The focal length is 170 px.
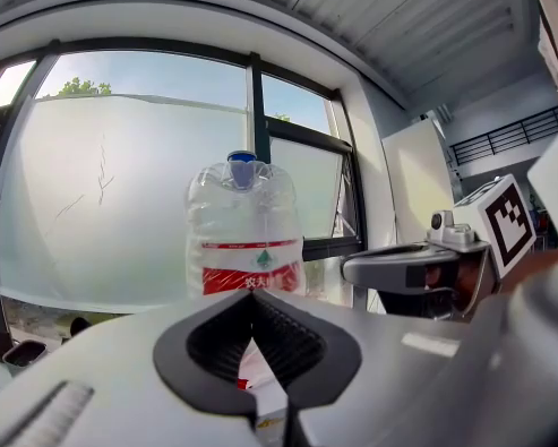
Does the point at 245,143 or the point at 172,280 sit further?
the point at 245,143

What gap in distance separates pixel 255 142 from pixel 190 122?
41.5 cm

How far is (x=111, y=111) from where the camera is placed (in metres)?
0.58

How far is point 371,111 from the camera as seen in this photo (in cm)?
126.1

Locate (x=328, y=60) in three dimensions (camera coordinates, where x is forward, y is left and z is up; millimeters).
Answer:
(1120, -493, 1401)

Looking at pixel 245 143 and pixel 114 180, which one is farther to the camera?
pixel 245 143

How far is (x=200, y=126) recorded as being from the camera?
863mm

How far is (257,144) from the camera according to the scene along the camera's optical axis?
94.7cm

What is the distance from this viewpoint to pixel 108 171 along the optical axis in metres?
0.60

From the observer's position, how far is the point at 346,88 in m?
1.41

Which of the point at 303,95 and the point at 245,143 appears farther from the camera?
the point at 303,95

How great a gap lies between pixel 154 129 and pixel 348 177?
1.51 meters

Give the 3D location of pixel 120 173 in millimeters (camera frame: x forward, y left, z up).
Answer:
(636, 811, 248)

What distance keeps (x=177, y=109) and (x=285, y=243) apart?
42.07 inches

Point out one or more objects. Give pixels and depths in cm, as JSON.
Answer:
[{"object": "cup", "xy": [242, 170], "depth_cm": 29.0}, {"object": "bottle", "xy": [247, 238], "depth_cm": 27.3}]

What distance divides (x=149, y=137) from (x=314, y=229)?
4.188 ft

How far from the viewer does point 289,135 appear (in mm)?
1097

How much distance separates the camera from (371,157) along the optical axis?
1.32m
